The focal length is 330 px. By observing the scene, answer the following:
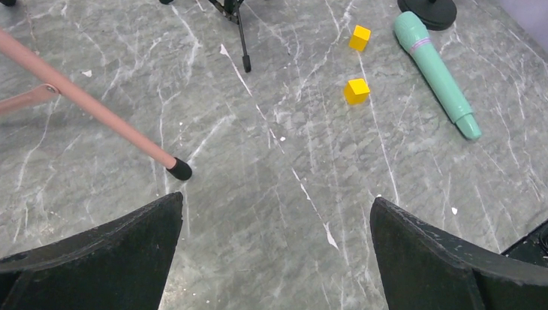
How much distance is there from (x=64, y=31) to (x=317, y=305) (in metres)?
0.469

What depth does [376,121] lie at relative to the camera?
0.461 m

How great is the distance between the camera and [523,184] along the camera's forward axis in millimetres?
452

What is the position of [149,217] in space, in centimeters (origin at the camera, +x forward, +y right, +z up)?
(11.6, -4.4, -2.2)

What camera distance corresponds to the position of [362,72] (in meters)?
0.500

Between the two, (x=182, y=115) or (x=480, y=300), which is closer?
(x=480, y=300)

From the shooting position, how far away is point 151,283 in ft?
0.384

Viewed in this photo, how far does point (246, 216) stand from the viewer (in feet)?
1.200

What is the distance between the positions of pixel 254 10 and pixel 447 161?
1.231ft

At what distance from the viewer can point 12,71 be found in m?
0.403

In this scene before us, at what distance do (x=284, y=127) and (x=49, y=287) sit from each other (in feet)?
1.220

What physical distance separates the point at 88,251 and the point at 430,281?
90 mm

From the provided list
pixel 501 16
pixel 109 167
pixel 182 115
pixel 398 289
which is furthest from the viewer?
pixel 501 16

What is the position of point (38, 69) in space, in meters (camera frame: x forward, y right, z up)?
(0.246, -0.173, 0.063)

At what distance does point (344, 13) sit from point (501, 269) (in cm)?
56.6

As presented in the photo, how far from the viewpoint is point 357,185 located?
40.6 cm

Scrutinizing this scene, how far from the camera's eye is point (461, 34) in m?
0.592

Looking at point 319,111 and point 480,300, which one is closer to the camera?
point 480,300

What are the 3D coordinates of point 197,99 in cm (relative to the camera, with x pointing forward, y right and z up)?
(42.8, -9.8, 7.2)

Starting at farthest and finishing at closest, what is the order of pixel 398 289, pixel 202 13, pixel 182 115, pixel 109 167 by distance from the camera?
pixel 202 13
pixel 182 115
pixel 109 167
pixel 398 289

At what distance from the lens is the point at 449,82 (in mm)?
477

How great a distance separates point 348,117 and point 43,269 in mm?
424

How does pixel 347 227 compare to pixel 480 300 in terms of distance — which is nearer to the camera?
pixel 480 300
